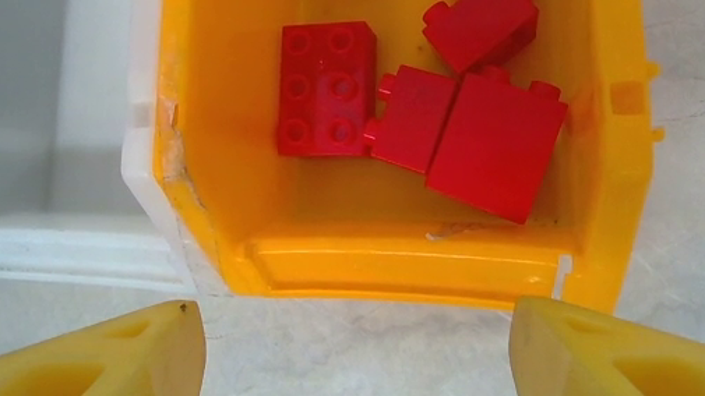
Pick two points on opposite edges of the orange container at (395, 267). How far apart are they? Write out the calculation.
Real size: about 12.9 cm
Edges: (136, 35), (645, 50)
Apparent size = sqrt((645 - 136)^2 + (50 - 35)^2) = 509 px
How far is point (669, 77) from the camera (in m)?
0.185
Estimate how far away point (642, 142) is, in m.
0.118
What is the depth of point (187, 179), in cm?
14.7
